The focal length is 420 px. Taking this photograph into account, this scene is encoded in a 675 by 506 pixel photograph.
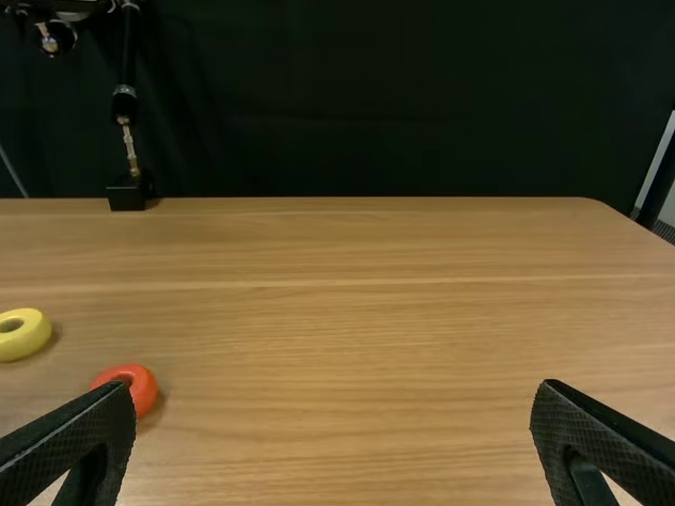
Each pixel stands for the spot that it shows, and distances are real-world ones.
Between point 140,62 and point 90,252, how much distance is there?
0.333 metres

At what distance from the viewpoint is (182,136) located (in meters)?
0.678

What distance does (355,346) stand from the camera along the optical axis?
1.129 feet

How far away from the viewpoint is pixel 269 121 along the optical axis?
67.5 centimetres

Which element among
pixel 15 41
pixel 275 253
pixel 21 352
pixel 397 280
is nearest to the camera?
pixel 21 352

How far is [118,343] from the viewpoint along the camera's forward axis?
0.336 metres

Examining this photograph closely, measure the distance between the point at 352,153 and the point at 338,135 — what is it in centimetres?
4.0

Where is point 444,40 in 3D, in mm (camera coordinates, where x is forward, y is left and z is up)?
(629, -163, 324)

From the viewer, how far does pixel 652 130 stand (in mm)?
718

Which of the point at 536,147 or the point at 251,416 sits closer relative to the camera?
the point at 251,416

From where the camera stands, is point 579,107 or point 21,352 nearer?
point 21,352

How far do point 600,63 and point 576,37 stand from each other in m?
0.062

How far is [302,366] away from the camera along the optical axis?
0.322 metres

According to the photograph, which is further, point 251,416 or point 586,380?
point 586,380

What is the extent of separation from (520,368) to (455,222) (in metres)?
0.269

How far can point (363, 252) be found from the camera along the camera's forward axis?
48.4 cm

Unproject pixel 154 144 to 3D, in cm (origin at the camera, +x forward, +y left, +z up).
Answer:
(68.2, 30.5, 18.1)

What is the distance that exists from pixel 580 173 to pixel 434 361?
1.966ft

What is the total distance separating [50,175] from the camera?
2.244 ft

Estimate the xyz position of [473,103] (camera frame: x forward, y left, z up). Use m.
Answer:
(0.678, -0.222, 0.245)

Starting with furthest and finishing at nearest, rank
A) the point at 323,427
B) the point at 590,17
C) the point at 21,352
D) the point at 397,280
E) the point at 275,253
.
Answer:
1. the point at 590,17
2. the point at 275,253
3. the point at 397,280
4. the point at 21,352
5. the point at 323,427

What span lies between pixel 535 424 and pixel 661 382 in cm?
31.3

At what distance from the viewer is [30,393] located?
0.945ft
